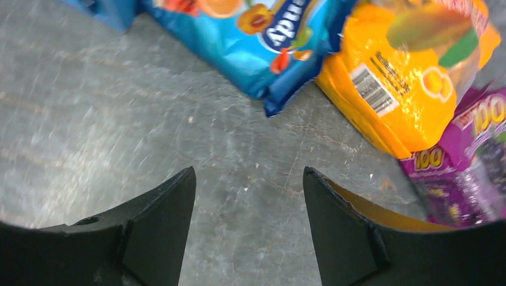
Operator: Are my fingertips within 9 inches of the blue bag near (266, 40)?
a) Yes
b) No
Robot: a) Yes
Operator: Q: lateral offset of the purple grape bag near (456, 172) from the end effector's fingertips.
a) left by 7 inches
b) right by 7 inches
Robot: b) right by 7 inches
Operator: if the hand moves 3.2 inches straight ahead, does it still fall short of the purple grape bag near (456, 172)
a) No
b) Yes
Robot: a) No
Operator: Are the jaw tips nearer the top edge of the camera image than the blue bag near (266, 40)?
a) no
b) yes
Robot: a) no
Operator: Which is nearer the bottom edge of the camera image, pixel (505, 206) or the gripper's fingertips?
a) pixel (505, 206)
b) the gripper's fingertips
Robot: a) pixel (505, 206)
